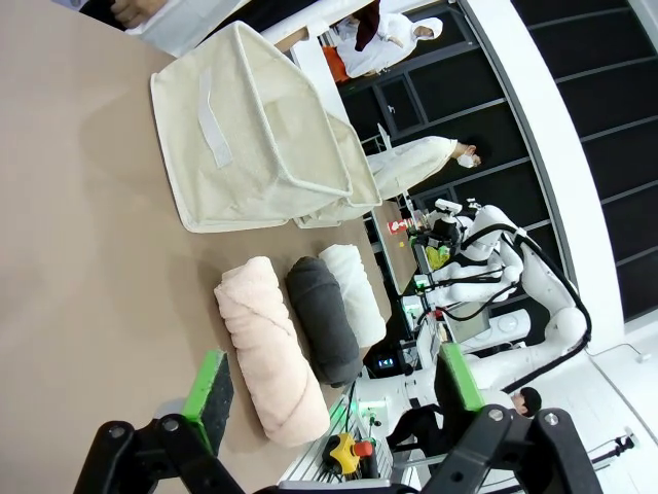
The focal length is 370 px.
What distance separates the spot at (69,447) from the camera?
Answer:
18.9 cm
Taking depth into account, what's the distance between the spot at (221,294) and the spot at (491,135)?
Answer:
458.4 cm
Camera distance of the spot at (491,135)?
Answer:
415.0 cm
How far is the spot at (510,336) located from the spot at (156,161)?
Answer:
413.2 cm
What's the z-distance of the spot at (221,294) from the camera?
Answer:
38.6 cm
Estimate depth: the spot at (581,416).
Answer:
275.1 cm
